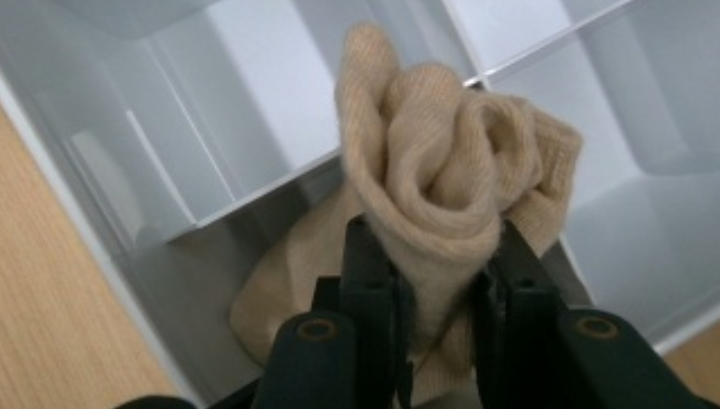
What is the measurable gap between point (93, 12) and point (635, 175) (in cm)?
17.1

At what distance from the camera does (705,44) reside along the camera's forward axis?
14.1 cm

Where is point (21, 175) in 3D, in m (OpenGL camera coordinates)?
(-0.104, 0.009, -0.156)

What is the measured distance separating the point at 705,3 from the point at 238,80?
5.45 inches

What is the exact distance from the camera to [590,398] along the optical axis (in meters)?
0.05

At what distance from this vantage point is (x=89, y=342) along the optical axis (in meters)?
0.16

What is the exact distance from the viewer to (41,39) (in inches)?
3.84

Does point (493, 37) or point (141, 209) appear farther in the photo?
point (493, 37)

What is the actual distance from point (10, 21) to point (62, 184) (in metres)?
0.04

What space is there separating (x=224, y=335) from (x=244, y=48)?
0.297 ft

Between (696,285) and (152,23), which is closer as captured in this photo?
(696,285)

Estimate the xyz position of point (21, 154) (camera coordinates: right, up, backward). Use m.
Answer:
(-0.104, 0.015, -0.155)

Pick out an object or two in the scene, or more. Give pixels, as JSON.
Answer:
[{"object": "beige knitted cloth", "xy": [448, 170]}]

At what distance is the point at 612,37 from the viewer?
16.4cm

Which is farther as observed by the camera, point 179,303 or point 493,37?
point 493,37

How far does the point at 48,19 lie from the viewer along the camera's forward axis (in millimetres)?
106

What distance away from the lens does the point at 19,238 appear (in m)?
0.16

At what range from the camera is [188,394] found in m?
0.08
